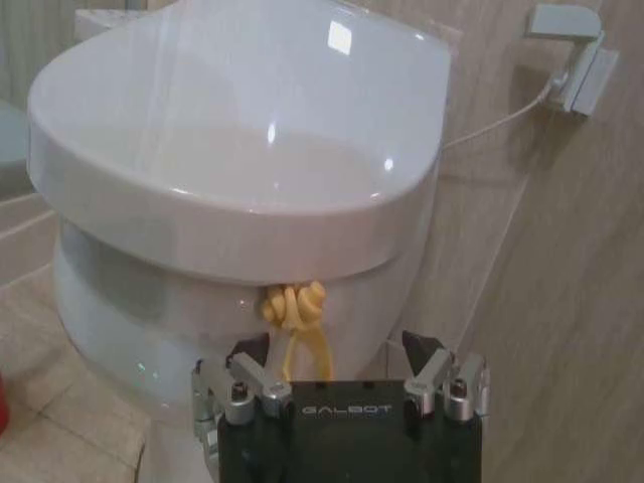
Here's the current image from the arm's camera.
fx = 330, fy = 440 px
Find the distance between pixel (622, 422) and pixel (557, 377).
A. 13.3 cm B. 24.8 cm C. 7.2 cm
A
Of pixel (536, 285) and pixel (614, 57), which one is farther from the camera?
A. pixel (536, 285) B. pixel (614, 57)
A
How far from the camera would you say pixel (557, 377) is?
A. 107.9 cm B. 54.5 cm C. 213.6 cm
B
Give the 3D distance separating pixel (601, 117) and pixel (614, 57).
A. 4.7 cm B. 8.2 cm
B
Relative to pixel (88, 22), how far back does pixel (477, 77) sit?
A. 16.3 cm B. 30.9 cm
B
Let me know the depth of pixel (622, 422).
A. 19.5 cm B. 41.3 cm
B
